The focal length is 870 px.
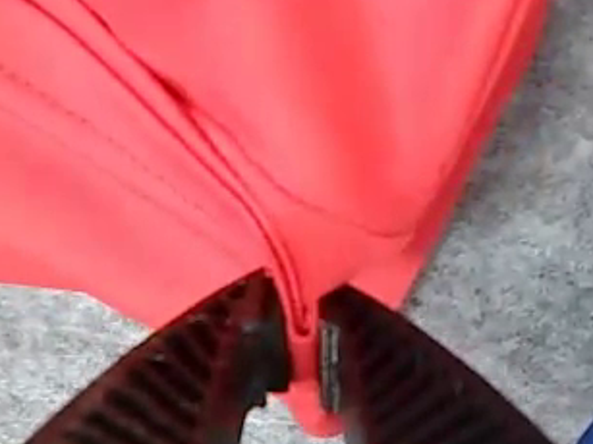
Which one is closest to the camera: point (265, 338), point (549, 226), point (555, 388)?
point (265, 338)

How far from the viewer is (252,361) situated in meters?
0.120

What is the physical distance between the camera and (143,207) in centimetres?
15.8

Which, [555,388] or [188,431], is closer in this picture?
[188,431]

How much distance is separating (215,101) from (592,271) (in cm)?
8.4

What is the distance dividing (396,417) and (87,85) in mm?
80

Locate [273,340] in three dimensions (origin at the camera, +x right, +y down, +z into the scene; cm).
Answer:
(-0.3, 1.7, 12.5)

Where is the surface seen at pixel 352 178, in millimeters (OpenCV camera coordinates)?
(9, -7, 143)

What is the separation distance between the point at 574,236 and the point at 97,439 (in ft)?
0.346

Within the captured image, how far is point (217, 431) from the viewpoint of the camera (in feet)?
0.340

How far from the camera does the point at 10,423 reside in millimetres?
237

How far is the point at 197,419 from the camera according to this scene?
10.2cm

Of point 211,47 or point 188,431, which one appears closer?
point 188,431

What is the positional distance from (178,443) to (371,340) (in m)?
0.032

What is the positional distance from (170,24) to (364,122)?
0.035m

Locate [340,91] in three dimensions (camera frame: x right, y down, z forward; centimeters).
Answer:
(0.7, -2.1, 13.9)

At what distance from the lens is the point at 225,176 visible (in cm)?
14.7

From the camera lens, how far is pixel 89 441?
0.098 metres

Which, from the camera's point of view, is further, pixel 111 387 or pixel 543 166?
pixel 543 166

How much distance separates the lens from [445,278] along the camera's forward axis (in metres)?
0.180

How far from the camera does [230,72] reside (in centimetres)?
14.1

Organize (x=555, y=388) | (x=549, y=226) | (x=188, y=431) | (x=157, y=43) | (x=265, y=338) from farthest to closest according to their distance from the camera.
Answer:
(x=555, y=388) > (x=549, y=226) > (x=157, y=43) > (x=265, y=338) > (x=188, y=431)

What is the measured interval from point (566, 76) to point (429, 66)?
0.028 metres
